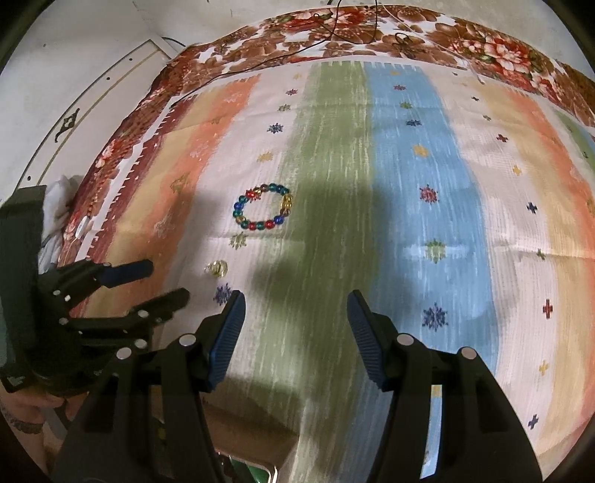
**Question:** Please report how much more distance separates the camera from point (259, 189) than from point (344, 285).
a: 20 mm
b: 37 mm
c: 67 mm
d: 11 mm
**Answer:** c

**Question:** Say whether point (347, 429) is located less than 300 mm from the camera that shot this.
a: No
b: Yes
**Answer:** b

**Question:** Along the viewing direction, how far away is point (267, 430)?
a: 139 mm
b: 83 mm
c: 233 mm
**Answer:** a

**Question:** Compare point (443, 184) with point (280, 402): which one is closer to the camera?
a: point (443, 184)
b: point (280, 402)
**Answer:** b

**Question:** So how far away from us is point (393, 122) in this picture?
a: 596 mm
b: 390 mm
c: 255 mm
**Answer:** c

